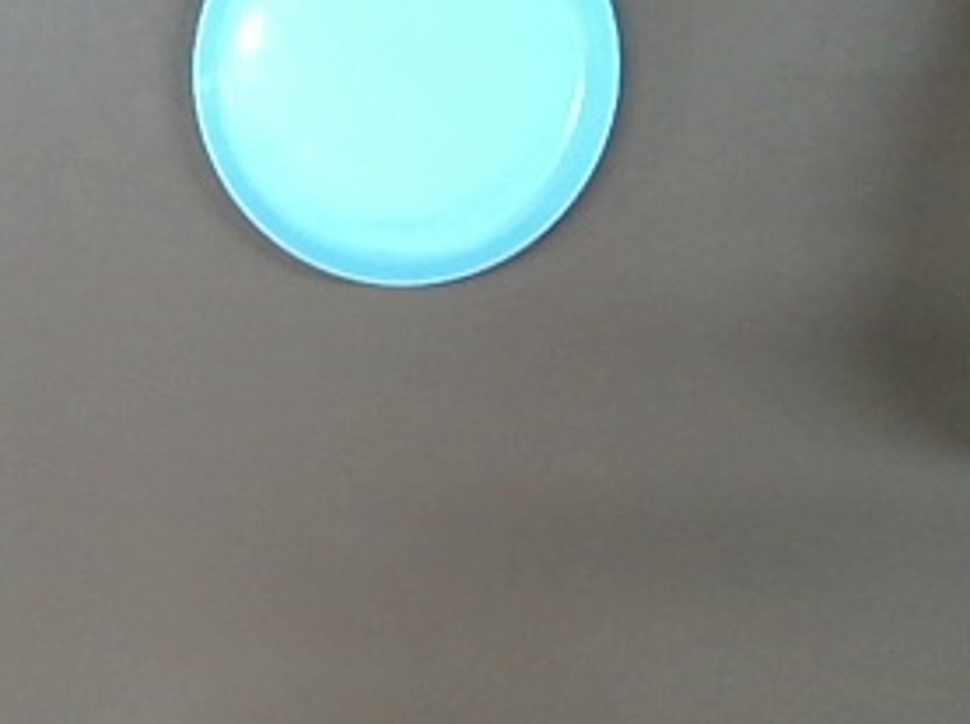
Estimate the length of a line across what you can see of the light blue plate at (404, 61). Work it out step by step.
Real size ~ 18.6 cm
Edge pixels: (194, 69), (618, 69)
Apparent size = 618 - 194 = 424 px
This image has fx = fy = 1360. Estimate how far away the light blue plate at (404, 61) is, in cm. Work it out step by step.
Distance = focal length * real size / apparent size = 1360 * 18.6 / 424 = 59.7 cm
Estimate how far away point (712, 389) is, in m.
0.633
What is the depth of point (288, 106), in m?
0.608
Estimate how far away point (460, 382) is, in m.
0.637
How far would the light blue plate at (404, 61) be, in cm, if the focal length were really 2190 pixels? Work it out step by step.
Distance = focal length * real size / apparent size = 2190 * 18.6 / 424 = 96.1 cm
